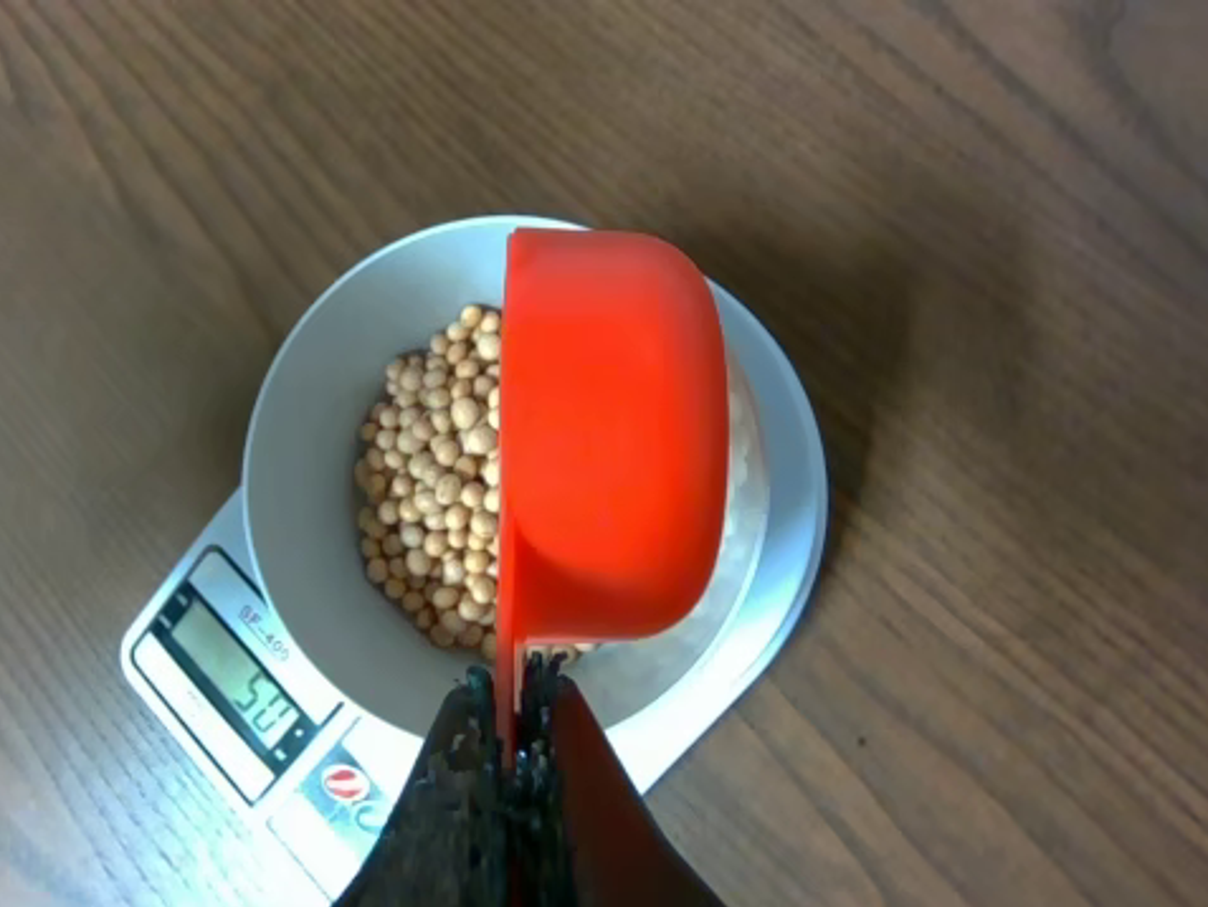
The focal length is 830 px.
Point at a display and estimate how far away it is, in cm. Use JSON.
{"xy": [224, 659], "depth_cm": 26.6}
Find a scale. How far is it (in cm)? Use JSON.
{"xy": [307, 761], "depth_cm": 25.6}
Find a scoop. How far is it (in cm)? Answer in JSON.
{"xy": [611, 416], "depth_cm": 9.0}
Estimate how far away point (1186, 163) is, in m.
0.227
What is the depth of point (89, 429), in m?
0.307
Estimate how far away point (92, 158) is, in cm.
31.7
